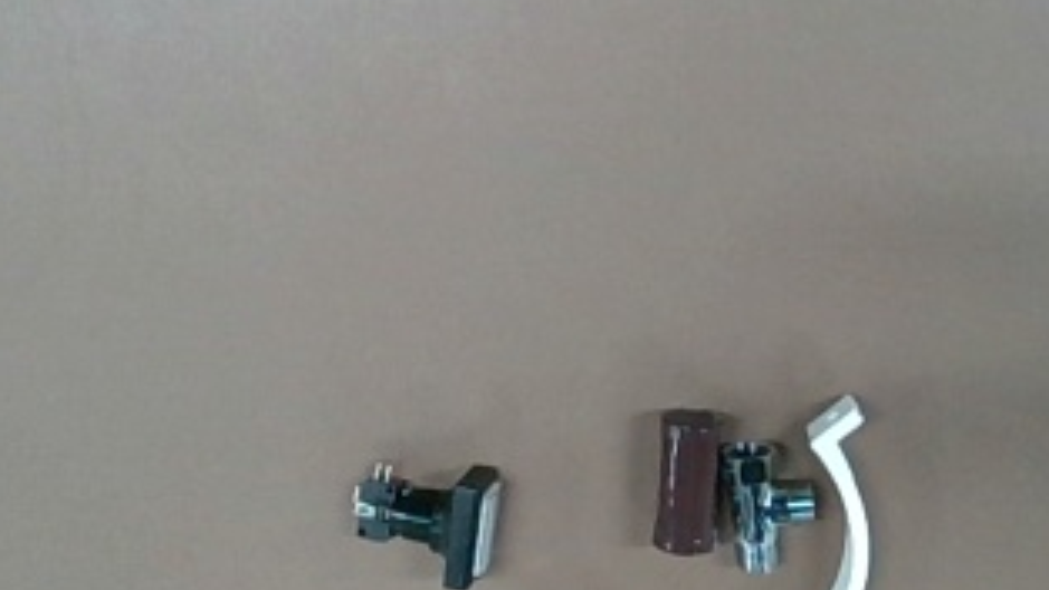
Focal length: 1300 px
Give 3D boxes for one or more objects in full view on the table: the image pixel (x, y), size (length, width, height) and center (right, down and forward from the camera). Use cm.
black metal connector: [457, 524], [6.4, 5.2, 3.1], [-4.5, 9.8, 59.8] cm
dark brown cylinder: [685, 521], [6.3, 2.6, 2.6], [7.4, 8.2, 58.8] cm
black metal connector: [762, 504], [5.9, 3.7, 1.8], [11.2, 9.3, 59.1] cm

